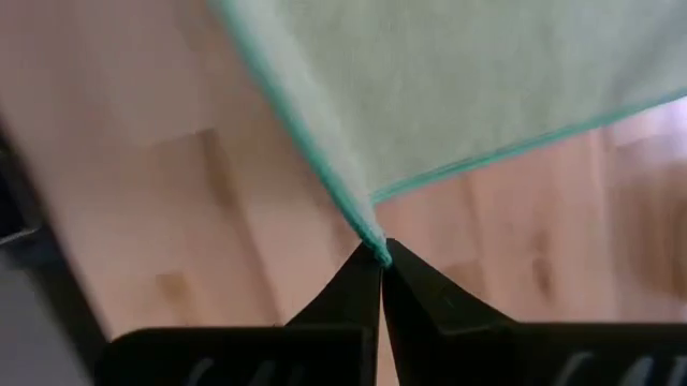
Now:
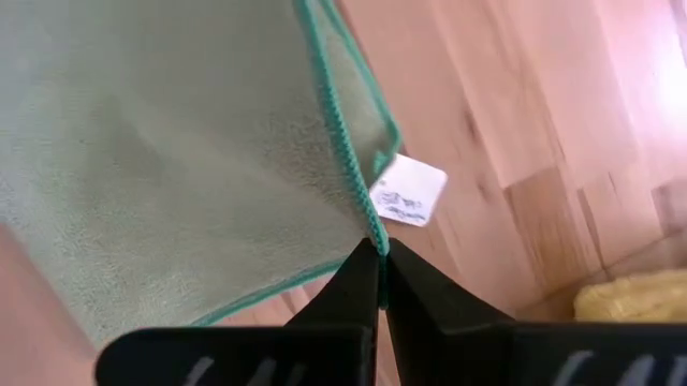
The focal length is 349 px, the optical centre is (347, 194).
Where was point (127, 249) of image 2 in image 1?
[473, 19]
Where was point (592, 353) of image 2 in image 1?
on the gripper
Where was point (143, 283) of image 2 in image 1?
[476, 59]
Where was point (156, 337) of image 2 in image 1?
on the gripper
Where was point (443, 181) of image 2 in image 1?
out of view
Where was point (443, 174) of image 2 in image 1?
out of view
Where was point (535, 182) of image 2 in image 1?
out of view
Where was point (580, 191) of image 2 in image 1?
out of view
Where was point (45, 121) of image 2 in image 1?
out of view
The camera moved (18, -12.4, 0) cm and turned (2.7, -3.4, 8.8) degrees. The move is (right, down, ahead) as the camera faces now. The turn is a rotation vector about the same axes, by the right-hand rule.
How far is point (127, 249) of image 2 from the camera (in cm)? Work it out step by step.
In image 1: (473, 19)
Lens distortion: small
With the camera's turn undone = (473, 19) rotated by (-2.7, 3.4, -8.8) degrees = (466, 17)
Disparity in x = 466 − 127 = 339 px
Pixels from centre = 466 − 347 = 119 px
Depth = (focal length × move right − pixels from centre × move ahead) / disparity = (349 × 18 − 119 × 0) / 339 = (6282 − 0) / 339 = 6282 / 339 = 18.5 cm
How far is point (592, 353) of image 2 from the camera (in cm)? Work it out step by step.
In image 1: it moves with the camera, so can't triangulate
Estimated depth ≈ 3.5 cm
